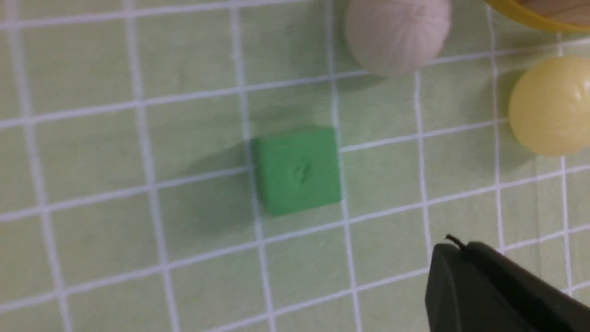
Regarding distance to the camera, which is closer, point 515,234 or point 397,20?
point 397,20

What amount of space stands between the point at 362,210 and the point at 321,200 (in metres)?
0.049

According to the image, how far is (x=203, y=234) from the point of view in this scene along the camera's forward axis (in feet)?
0.684

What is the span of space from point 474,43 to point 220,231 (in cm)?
17.0

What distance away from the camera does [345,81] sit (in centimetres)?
21.5

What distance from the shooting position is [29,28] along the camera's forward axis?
7.15 inches

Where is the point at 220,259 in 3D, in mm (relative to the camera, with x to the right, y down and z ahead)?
(-39, 45, 212)

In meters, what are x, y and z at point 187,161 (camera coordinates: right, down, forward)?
(-0.053, -0.005, 0.203)

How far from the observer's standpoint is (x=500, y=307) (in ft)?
0.285

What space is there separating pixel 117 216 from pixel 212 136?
59 millimetres

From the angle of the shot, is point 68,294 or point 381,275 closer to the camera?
point 68,294

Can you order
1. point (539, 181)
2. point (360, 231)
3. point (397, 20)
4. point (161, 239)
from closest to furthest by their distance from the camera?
point (397, 20)
point (161, 239)
point (360, 231)
point (539, 181)

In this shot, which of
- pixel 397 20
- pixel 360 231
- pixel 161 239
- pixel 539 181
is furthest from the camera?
pixel 539 181

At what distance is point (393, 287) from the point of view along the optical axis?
234 mm

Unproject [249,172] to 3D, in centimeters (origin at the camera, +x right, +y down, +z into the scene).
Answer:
(-2.4, 0.1, 20.9)

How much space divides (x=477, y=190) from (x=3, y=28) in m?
0.248

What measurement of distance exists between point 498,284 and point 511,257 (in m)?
0.177

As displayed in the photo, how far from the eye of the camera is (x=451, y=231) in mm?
239

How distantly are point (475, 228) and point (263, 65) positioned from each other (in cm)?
15.1

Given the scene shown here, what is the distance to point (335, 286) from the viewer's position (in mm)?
226

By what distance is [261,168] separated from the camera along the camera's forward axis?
17.8 cm

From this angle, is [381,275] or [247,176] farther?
[381,275]

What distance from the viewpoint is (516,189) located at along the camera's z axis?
24.4 centimetres
